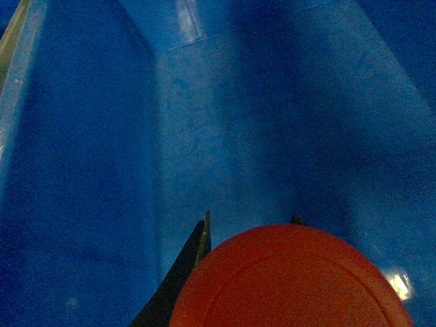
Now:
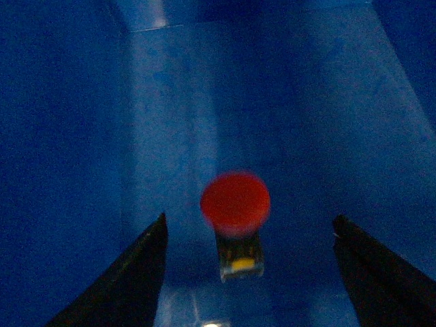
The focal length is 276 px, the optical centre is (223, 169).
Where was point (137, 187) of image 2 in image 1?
[166, 165]
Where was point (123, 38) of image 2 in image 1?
[150, 59]
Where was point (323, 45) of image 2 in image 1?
[311, 36]
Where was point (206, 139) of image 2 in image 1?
[218, 123]
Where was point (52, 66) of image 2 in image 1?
[99, 72]
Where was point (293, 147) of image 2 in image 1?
[291, 119]
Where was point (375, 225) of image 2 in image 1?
[369, 171]
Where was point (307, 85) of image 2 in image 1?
[300, 69]
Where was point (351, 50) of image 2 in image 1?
[336, 35]
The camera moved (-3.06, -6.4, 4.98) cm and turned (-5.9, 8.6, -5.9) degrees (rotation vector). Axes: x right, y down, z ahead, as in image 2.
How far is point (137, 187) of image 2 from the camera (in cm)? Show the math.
In image 1: (166, 165)
Lens distortion: small
With the camera's turn undone = (166, 165) rotated by (5.9, -8.6, 5.9) degrees = (123, 127)
Shift in y = 127 - 187 = -60 px
Pixels from centre = 127 - 169 = -42 px
Depth = (focal length * move down - pixels from centre * move ahead) / shift = (276 * (-6.4) - (-42) * 4.98) / (-60) = (-1766.4 - (-209.16)) / (-60) = -1557.24 / (-60) = 26.0 cm
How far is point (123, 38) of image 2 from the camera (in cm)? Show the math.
In image 1: (150, 59)
Lens distortion: small
With the camera's turn undone = (150, 59) rotated by (5.9, -8.6, 5.9) degrees = (113, 8)
Shift in y = 8 - 38 = -30 px
Pixels from centre = 8 - 169 = -161 px
Depth = (focal length * move down - pixels from centre * move ahead) / shift = (276 * (-6.4) - (-161) * 4.98) / (-30) = (-1766.4 - (-801.78)) / (-30) = -964.62 / (-30) = 32.2 cm
